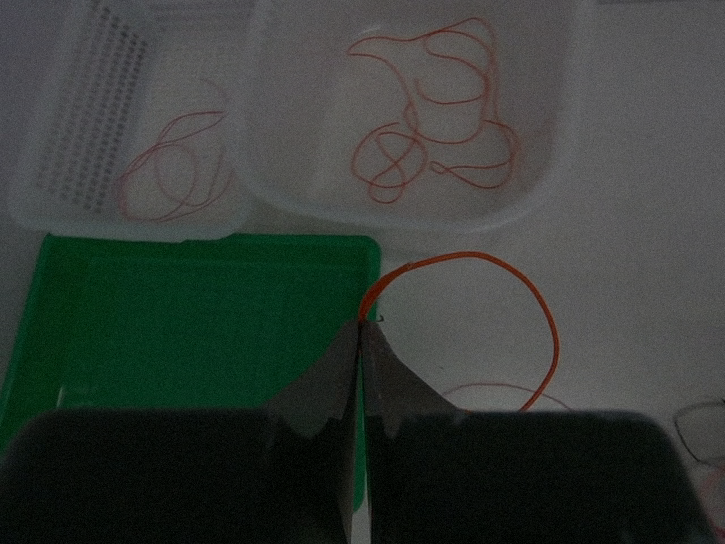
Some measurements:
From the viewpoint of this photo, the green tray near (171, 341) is 497 mm away.
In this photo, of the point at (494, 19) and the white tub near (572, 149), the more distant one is the point at (494, 19).
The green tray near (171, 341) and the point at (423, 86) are 414 mm apart.
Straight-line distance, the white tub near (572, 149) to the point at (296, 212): 215 mm.
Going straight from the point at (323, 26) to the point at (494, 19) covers 198 mm.
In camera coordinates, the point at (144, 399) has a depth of 485 mm.
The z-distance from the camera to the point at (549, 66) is 388 mm.
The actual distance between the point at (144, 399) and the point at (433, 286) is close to 334 mm.
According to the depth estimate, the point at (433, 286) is 466 mm from the camera.
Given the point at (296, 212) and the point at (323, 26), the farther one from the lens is the point at (323, 26).
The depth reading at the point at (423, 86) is 526 mm.
